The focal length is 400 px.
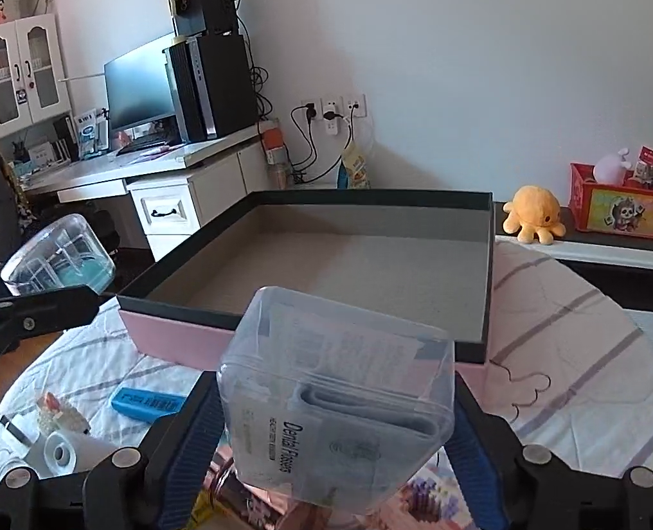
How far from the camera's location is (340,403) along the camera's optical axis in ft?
0.286

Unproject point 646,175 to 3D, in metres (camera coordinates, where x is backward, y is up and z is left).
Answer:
(-0.957, 0.306, -1.041)

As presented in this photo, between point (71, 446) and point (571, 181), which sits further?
point (571, 181)

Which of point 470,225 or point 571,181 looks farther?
point 571,181

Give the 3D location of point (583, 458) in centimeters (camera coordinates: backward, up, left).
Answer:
(-16.6, -10.5, -14.3)

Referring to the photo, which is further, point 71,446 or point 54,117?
point 54,117

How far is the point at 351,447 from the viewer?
0.090 m

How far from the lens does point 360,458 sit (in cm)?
9.3

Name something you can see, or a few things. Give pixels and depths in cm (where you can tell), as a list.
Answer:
- copper tin (270, 514): 14.3 cm
- clear floss box (335, 392)
- pink tray (180, 328): 27.3 cm

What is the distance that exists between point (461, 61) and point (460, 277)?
3.639 ft

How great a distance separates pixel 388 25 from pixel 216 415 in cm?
140.3

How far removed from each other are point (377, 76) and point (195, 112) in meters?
0.644

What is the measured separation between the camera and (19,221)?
1339 mm

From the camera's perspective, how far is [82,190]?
1.356 metres

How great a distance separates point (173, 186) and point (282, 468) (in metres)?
1.182

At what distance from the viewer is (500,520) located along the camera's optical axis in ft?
0.191

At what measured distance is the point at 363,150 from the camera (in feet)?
4.726

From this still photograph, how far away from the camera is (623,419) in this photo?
17.7 centimetres
